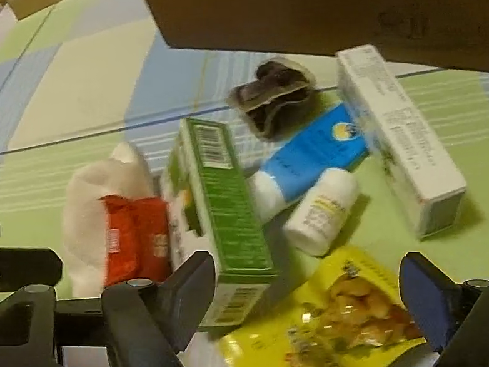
Query: After a quarter turn to the right, which edge would the yellow snack bag at (339, 310) be closer to, the top or bottom? Return JSON.
Result: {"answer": "bottom"}
Query: If you stood opposite the camera facing the lens, which side is the yellow snack bag at (339, 310) on, left or right? Return JSON.
Result: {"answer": "left"}
